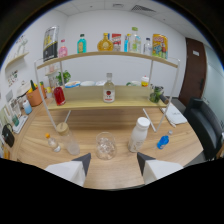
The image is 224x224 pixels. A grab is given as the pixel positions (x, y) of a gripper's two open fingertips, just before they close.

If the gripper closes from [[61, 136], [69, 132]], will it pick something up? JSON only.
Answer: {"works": false, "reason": "too_narrow"}

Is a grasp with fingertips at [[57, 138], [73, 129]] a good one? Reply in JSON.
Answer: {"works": true}

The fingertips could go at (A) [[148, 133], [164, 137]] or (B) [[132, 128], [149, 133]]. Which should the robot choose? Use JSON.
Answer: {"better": "B", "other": "finger_hits_object"}

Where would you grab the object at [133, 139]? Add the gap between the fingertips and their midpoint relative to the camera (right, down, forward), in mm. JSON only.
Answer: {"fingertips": [[131, 126], [150, 132]], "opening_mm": 62, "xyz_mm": [89, 52, 257]}

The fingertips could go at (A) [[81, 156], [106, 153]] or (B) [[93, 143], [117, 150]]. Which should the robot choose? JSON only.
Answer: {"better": "B", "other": "finger_hits_object"}

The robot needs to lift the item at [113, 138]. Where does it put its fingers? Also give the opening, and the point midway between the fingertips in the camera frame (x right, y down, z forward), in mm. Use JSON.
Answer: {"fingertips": [[93, 147], [118, 145]], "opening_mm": 90, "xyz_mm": [-21, 118, 288]}

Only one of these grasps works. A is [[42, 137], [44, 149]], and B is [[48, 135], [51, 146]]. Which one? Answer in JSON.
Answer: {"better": "B", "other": "misses"}

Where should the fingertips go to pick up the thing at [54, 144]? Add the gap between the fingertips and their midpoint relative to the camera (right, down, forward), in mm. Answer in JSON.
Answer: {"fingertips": [[46, 144], [55, 136]], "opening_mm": 53, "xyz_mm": [-234, 107, 260]}

